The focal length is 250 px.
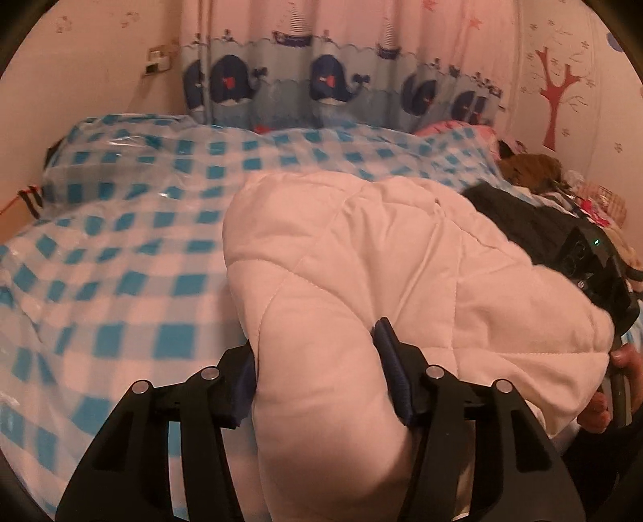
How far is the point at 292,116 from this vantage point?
93.2 cm

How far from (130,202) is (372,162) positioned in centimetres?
71.1

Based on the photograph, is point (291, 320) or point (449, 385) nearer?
point (449, 385)

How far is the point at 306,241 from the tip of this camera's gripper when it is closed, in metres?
0.05

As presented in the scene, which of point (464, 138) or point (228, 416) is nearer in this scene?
point (228, 416)

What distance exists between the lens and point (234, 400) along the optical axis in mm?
67

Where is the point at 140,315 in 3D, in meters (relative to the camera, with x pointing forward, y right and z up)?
(0.271, -0.245, -0.072)

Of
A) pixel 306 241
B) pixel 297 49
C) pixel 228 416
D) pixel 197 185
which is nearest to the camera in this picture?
pixel 228 416

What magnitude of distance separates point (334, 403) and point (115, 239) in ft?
1.91

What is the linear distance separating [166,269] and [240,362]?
0.35 m

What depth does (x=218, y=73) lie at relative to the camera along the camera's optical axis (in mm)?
713

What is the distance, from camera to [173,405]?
0.06 metres

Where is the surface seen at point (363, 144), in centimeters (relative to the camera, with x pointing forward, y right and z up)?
(77.0, 14.7, 40.4)

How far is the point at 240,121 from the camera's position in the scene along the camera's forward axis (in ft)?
2.95

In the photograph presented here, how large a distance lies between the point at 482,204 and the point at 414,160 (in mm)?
374

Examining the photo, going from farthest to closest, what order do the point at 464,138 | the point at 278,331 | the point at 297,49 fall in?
the point at 464,138
the point at 297,49
the point at 278,331

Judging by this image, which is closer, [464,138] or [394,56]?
[394,56]

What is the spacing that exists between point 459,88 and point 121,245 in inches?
60.80

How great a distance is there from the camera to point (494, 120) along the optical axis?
105.2cm

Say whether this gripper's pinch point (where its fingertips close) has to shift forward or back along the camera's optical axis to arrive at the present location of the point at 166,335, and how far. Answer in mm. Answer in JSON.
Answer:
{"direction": "forward", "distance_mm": 122}

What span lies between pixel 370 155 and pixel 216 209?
0.50 metres

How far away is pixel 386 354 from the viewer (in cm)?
9.1

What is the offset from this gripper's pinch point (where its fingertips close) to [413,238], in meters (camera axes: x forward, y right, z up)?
(0.023, 0.061, 0.051)

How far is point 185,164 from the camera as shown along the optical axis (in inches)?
23.79

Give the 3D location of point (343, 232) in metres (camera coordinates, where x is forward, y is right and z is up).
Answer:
(0.149, 0.014, 0.018)

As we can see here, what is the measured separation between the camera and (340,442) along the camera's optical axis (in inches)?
2.56

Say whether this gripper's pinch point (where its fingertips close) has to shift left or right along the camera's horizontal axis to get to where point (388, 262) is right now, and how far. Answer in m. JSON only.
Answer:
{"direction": "right", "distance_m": 0.040}
